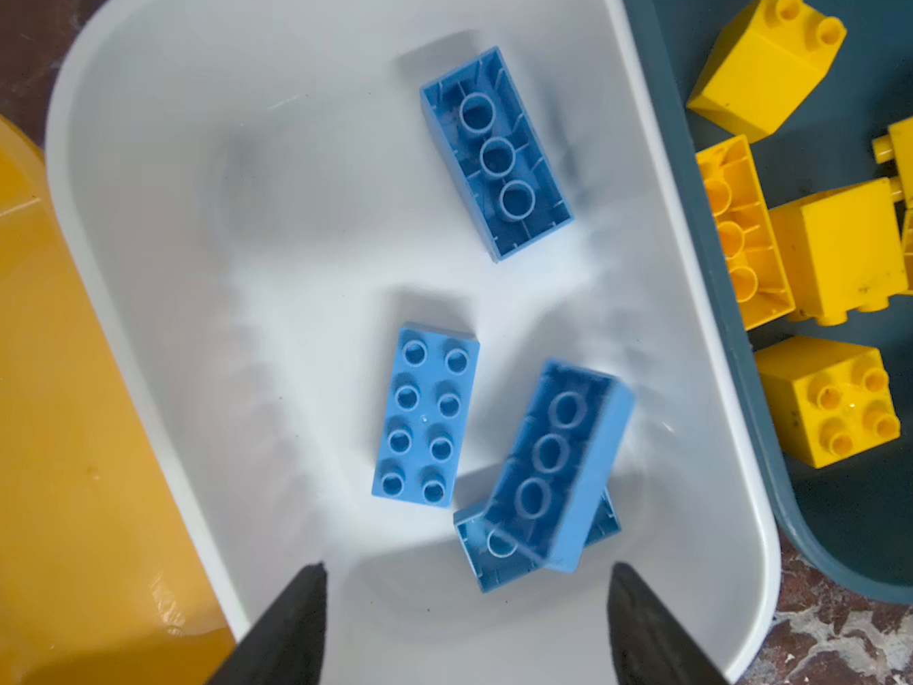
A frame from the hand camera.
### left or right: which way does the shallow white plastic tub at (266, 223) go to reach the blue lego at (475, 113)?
Right

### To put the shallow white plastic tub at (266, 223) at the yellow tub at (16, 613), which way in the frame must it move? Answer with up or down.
Down

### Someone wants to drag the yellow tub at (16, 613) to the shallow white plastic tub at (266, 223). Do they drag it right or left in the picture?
Right

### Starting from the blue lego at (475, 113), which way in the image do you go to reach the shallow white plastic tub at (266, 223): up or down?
Down

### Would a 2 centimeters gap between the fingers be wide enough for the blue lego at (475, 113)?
No

